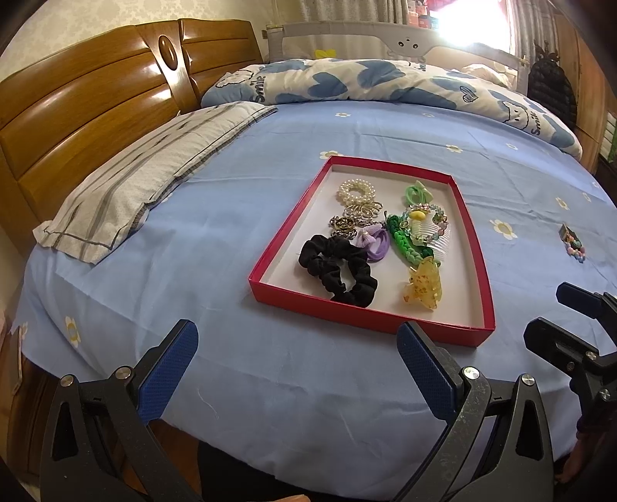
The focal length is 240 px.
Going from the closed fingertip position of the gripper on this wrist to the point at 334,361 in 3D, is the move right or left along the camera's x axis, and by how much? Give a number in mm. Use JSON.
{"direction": "right", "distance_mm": 28}

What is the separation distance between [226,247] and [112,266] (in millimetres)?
185

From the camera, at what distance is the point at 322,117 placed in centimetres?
63.1

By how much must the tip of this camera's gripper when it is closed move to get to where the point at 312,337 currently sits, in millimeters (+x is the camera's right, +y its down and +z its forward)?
(12, 32, 53)

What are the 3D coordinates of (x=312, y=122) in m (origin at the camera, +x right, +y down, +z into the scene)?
(0.041, -0.366, 0.595)

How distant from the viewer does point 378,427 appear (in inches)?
5.01

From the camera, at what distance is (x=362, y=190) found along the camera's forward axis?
337 mm

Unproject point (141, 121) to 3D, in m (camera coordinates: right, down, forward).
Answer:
(-0.575, -0.488, 0.635)

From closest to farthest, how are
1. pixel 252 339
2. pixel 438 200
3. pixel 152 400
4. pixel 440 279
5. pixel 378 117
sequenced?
1. pixel 152 400
2. pixel 252 339
3. pixel 440 279
4. pixel 438 200
5. pixel 378 117

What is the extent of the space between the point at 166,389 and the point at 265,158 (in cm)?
45.2

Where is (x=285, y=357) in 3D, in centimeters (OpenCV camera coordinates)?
(-0.9, 8.1, 17.4)

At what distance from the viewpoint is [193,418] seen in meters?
0.14

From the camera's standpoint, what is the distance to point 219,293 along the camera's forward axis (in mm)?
223

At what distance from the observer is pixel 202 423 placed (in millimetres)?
140

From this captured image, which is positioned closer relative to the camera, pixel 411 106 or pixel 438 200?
pixel 438 200

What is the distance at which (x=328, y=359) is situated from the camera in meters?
0.17

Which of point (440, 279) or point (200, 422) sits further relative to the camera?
point (440, 279)

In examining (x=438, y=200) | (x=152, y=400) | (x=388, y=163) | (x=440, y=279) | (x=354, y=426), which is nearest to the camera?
(x=152, y=400)

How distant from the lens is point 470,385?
5.7 centimetres

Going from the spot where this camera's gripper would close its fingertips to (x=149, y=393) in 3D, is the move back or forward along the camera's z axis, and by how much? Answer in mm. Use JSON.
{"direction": "back", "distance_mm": 70}

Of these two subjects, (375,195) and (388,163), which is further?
(388,163)

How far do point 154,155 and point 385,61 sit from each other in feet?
3.12

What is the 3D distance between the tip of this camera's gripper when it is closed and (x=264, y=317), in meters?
0.08

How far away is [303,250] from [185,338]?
0.15 metres

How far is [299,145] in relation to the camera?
0.49 meters

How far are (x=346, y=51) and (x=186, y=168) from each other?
150.6cm

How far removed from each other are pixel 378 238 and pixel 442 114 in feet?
2.57
